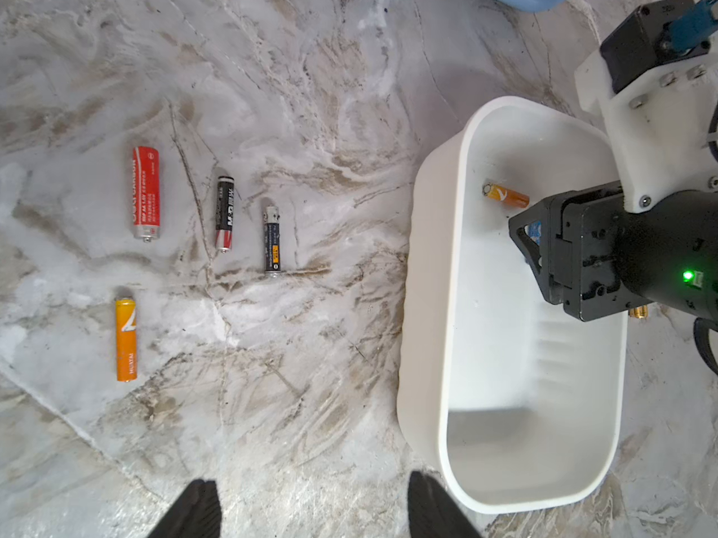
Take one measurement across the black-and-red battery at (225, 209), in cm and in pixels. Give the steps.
True size ≈ 4.3 cm
Opposite edges: (224, 251), (226, 176)
Apparent size = sqrt((226 - 224)^2 + (251 - 176)^2) = 75 px
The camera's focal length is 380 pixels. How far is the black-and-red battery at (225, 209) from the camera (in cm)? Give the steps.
Depth = focal length * true size / apparent size = 380 * 4.3 / 75 = 21.8 cm
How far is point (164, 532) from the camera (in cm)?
7.6
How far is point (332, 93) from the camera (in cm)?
26.7
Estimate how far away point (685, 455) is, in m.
0.421
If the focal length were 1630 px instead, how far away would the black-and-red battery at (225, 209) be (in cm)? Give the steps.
Depth = focal length * true size / apparent size = 1630 * 4.3 / 75 = 93.5 cm
